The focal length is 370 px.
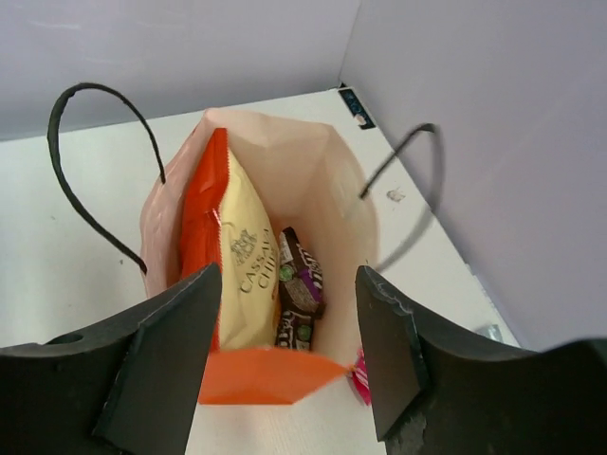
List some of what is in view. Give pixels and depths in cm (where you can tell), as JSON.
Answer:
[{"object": "candy bars", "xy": [299, 285], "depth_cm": 39.8}, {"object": "chip bag", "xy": [242, 275], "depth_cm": 31.6}, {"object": "thin black handles", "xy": [54, 142]}]

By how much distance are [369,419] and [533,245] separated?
1.027 feet

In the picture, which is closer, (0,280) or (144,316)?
(144,316)

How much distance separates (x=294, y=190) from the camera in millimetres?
395

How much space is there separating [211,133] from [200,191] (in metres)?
0.053

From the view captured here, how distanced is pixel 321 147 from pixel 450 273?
1.148 ft

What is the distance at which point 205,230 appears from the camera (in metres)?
0.281

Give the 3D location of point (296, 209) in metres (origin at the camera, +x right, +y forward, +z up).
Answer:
(-0.009, 0.426, 0.027)

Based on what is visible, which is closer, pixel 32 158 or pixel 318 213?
pixel 318 213

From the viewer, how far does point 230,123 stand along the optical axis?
319 millimetres

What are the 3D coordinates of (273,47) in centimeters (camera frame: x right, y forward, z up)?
(-5.4, 65.9, 33.1)

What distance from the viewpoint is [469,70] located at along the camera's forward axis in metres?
0.509

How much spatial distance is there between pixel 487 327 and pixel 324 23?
578mm

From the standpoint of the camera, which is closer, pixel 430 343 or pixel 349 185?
pixel 430 343

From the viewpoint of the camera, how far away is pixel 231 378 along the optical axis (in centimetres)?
28.8

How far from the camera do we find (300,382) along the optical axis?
12.21 inches

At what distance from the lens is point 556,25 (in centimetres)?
39.7

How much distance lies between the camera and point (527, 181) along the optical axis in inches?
18.66
